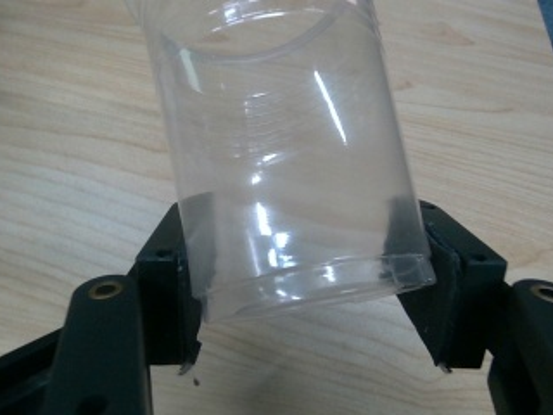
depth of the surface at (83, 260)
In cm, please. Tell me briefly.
The camera is 14.6 cm from the surface at (83, 260).

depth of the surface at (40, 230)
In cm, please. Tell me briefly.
The camera is 14.9 cm from the surface at (40, 230).

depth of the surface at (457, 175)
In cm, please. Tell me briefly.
The camera is 20.0 cm from the surface at (457, 175).

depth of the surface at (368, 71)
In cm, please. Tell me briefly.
The camera is 8.0 cm from the surface at (368, 71).

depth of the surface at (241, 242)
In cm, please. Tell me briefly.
The camera is 7.2 cm from the surface at (241, 242).

